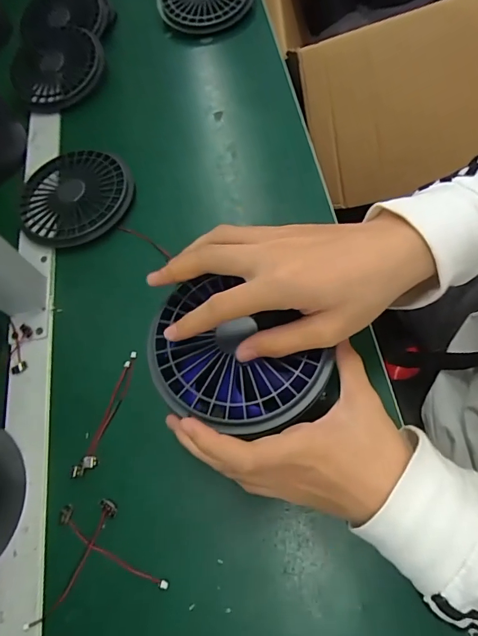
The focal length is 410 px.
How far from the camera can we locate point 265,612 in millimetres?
289

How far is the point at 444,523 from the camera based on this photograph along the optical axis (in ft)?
0.819

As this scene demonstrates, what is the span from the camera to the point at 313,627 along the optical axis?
28.2 cm

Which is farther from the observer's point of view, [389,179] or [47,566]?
[389,179]

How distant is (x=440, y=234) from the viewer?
0.253 meters

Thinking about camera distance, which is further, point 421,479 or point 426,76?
point 426,76

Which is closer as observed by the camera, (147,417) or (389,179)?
(147,417)

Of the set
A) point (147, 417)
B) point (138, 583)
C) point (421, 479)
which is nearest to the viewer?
point (421, 479)

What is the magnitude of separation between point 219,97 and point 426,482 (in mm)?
476

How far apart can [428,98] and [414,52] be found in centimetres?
7.0

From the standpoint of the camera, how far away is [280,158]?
466 millimetres

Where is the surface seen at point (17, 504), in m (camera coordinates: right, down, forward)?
(-0.184, 0.156, 0.338)

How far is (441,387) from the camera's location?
45.9cm

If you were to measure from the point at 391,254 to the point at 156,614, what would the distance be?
296 mm

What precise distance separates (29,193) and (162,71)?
255 mm

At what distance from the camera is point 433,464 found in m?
0.265

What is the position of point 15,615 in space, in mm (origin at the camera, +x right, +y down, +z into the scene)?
(-167, 223, 304)

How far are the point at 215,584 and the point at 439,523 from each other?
0.537 feet

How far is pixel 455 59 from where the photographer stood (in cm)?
53.5

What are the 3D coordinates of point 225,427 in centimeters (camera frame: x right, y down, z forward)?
(-0.9, 7.3, 27.0)

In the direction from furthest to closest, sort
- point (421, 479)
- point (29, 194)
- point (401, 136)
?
point (401, 136) → point (29, 194) → point (421, 479)

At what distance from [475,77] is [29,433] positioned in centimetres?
69.2

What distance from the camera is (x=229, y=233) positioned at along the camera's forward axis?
282 millimetres
